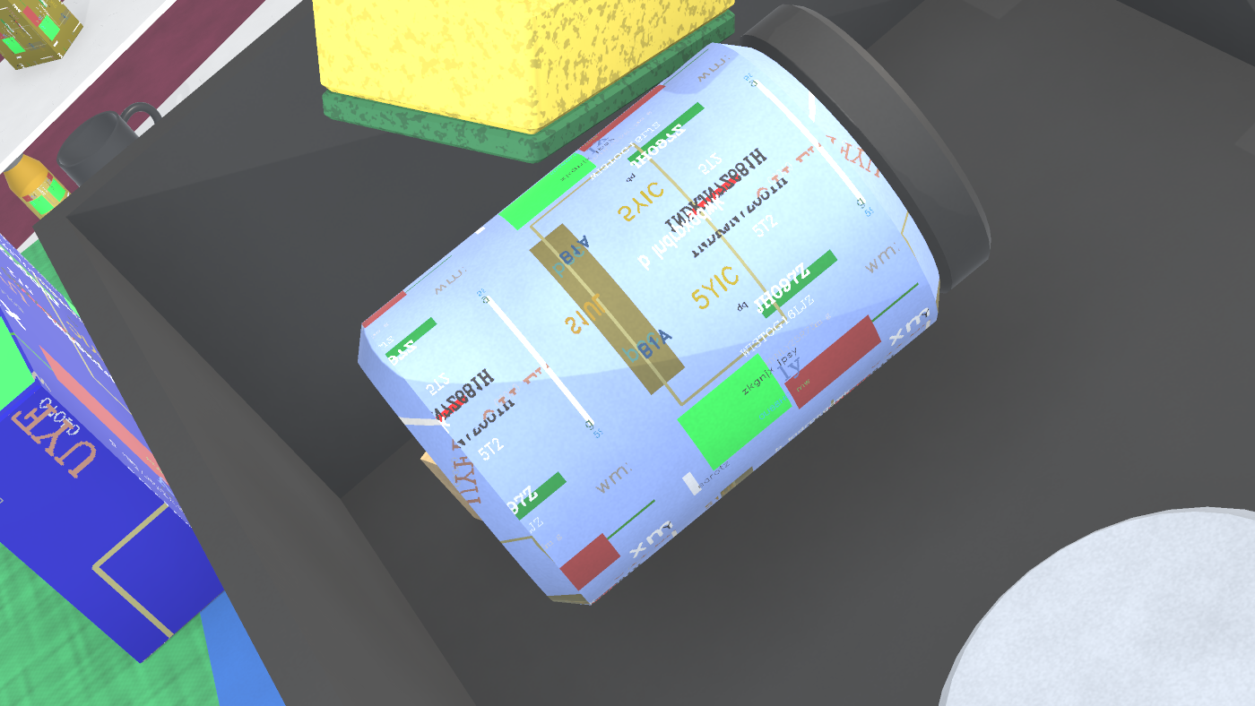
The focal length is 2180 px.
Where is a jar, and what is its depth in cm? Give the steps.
Location: (679, 299)
Edges: (452, 483), (916, 106)
Apparent size = sqrt((916 - 452)^2 + (483 - 106)^2) = 598 px
Real size: about 12.5 cm
Depth = focal length * real size / apparent size = 2180 * 12.5 / 598 = 45.6 cm
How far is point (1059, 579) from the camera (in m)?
0.408
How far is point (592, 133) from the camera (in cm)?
59.1
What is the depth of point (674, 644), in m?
0.500
